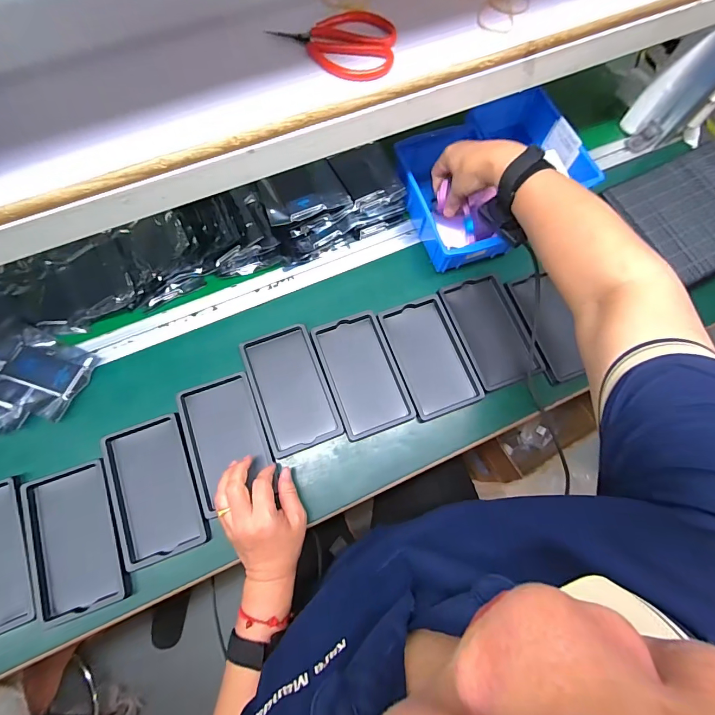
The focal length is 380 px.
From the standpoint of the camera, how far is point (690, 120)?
0.61m

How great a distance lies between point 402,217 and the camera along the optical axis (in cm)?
59.0

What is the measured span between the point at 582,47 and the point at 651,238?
0.24m

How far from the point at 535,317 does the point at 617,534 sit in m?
0.35

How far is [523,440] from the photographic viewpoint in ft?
3.49

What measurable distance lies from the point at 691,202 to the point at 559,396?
1.009 feet

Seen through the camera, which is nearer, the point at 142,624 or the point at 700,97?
the point at 700,97

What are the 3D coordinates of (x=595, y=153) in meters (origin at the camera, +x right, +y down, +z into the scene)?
(0.423, -0.362, 0.673)

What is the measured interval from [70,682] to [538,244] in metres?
1.37

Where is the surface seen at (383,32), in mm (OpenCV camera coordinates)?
(26, -318, 370)

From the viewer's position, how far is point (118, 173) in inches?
12.57

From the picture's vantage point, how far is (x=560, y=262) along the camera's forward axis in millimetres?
387

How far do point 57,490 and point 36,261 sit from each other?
0.31 m

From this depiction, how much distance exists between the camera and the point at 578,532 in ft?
0.79

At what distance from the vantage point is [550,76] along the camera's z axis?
1.441ft

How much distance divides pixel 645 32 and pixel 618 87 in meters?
0.26

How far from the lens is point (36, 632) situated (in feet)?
1.32

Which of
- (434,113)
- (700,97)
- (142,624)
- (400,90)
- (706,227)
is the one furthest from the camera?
(142,624)

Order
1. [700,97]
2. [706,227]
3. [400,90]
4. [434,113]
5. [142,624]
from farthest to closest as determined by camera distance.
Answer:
[142,624]
[700,97]
[706,227]
[434,113]
[400,90]

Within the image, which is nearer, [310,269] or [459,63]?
[459,63]

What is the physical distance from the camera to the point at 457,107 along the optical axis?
41.7cm

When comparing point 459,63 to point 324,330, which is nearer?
point 459,63

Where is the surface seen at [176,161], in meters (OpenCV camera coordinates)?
(-0.159, -0.172, 0.332)
